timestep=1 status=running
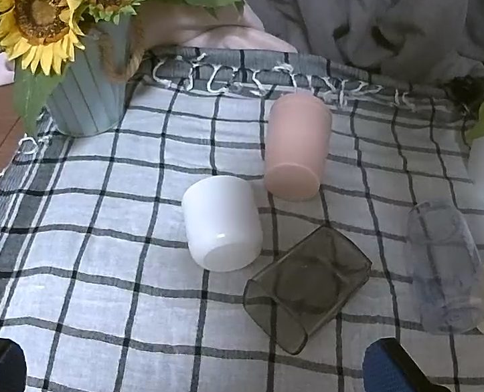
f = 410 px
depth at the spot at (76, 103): 0.435 m
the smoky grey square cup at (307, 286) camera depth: 0.356 m
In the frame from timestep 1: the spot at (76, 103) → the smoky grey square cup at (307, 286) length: 0.318 m
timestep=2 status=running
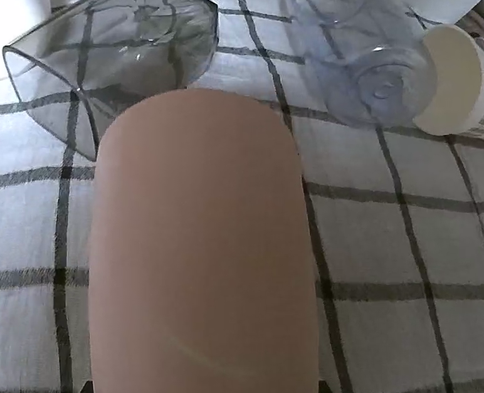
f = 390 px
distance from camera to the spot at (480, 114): 0.193 m
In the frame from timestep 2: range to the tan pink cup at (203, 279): 0.082 m
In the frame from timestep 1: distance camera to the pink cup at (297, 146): 0.407 m
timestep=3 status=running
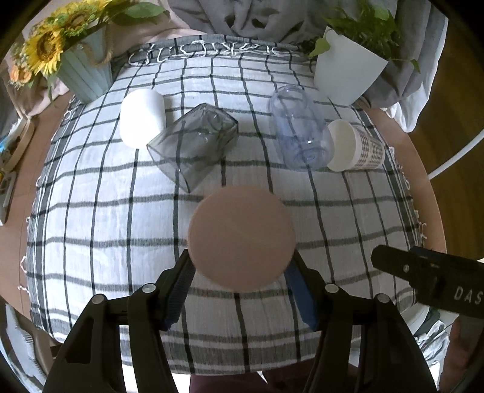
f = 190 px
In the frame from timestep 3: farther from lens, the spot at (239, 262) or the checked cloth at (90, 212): the checked cloth at (90, 212)
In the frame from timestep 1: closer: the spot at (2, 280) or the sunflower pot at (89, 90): the spot at (2, 280)
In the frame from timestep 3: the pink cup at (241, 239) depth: 0.082 m
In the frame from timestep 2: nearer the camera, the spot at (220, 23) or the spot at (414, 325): the spot at (414, 325)
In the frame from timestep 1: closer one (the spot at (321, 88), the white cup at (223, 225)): the white cup at (223, 225)
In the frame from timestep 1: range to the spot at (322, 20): 0.500 m
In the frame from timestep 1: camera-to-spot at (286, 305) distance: 0.345 m
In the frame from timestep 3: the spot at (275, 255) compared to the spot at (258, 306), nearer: the spot at (275, 255)
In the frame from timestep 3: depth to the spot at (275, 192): 0.223 m
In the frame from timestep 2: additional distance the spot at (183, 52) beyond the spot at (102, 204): 0.084 m
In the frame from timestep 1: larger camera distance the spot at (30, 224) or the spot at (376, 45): the spot at (376, 45)
